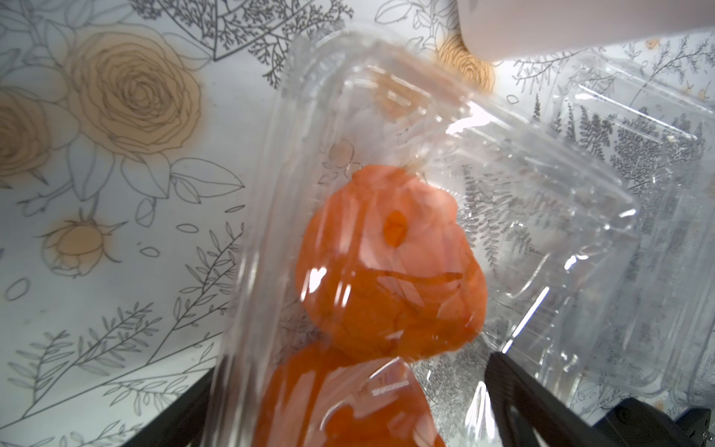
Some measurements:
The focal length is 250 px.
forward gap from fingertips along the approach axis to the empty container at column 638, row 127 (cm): 14.0
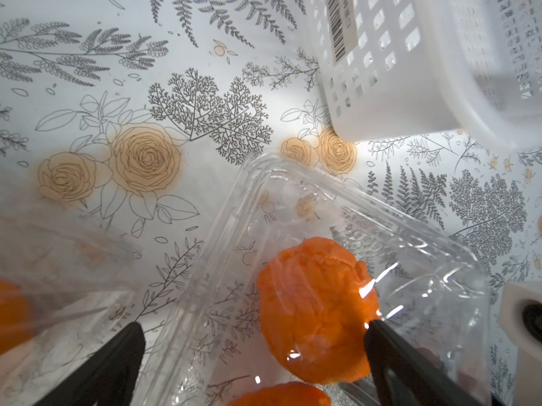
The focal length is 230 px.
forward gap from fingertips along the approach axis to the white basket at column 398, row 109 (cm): 6.4
